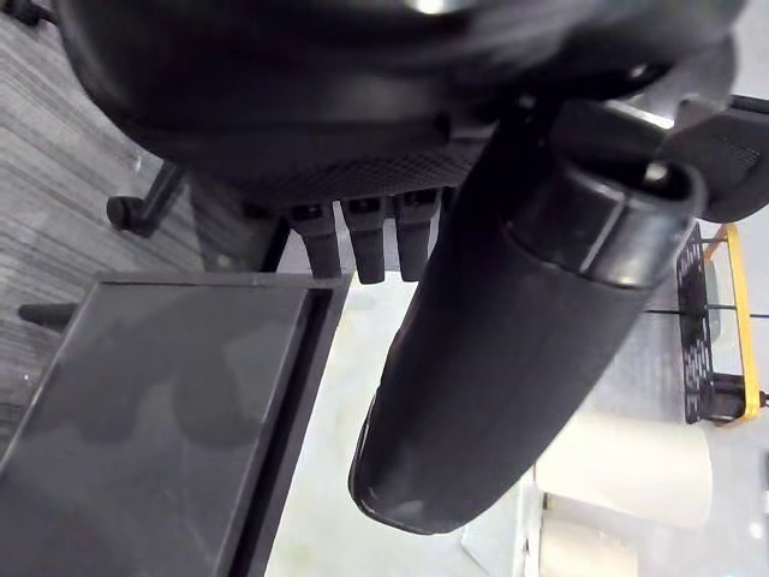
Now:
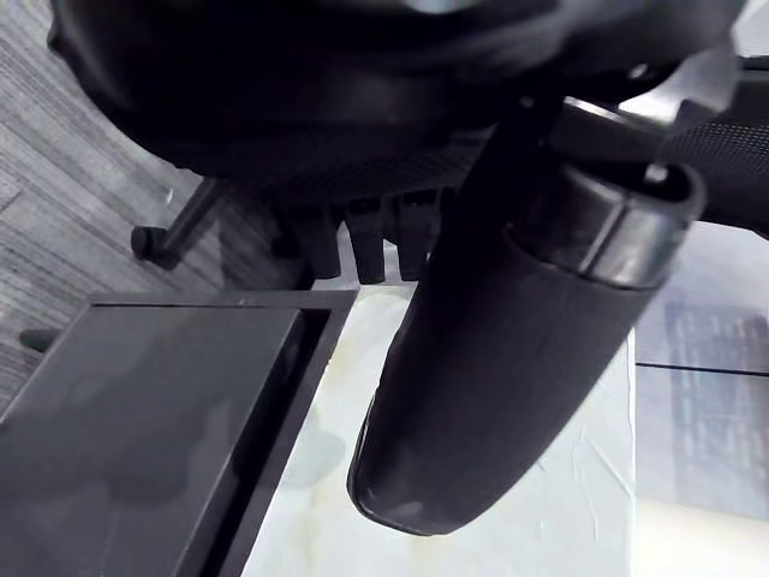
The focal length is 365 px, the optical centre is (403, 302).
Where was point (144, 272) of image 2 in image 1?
[123, 241]
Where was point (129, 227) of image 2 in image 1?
[102, 197]
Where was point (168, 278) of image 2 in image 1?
[147, 245]
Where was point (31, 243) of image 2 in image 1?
[13, 221]
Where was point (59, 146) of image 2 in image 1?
[24, 119]
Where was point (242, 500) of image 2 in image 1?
[284, 430]
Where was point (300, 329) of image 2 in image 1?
[309, 306]
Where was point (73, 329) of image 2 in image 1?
[95, 308]
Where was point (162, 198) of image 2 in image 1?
[131, 166]
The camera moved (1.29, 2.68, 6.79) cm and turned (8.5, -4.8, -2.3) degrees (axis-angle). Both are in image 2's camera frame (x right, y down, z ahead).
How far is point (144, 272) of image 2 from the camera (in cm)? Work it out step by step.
Match in image 1: (123, 241)
Lens distortion: small
Without the rotation = (123, 241) rotated by (-8.5, 4.8, 2.3) degrees = (174, 288)
Shift in x = 174 - 144 = 30 px
Pixels from centre = 174 - 403 = -229 px
Depth = (focal length * move right - pixels from centre * move ahead) / shift = (365 * 1.29 - (-229) * 6.79) / 30 = (470.85 - (-1554.91)) / 30 = 2025.76 / 30 = 67.5 cm
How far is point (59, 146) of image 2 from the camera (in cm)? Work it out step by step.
Match in image 1: (24, 119)
Lens distortion: too large to triangulate
Depth by eye ≈ 55.0 cm
